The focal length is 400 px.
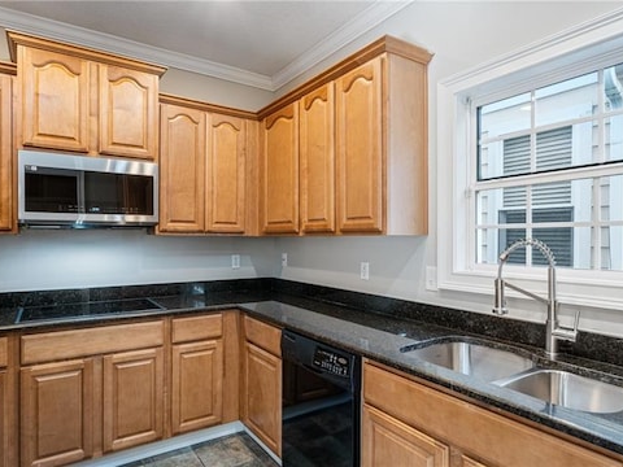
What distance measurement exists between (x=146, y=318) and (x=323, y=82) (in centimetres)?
178

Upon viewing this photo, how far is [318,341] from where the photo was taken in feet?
6.32

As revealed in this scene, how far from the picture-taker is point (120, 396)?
231 centimetres

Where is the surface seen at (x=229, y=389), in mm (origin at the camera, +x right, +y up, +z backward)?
(-551, -1043, -2654)

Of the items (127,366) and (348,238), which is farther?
(348,238)

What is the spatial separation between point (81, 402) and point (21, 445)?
0.32m

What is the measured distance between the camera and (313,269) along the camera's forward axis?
3101 mm

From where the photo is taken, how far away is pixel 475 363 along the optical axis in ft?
5.99

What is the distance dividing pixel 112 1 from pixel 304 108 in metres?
1.29

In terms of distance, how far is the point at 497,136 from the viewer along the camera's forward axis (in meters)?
2.04

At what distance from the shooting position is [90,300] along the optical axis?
8.94ft

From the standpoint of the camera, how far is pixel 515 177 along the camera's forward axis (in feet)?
6.35

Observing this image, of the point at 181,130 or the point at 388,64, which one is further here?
the point at 181,130

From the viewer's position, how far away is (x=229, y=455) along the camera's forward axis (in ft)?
8.10

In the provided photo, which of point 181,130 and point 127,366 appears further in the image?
point 181,130

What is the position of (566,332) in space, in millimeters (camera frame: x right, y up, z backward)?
(974, -380, -1552)

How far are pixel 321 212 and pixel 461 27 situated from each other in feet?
3.98

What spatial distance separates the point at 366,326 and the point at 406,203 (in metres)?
0.68

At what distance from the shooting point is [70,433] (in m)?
2.17

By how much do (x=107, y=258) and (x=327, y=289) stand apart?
1.59 metres

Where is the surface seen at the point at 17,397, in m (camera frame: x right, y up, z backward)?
(-1.52, -0.85, -2.04)
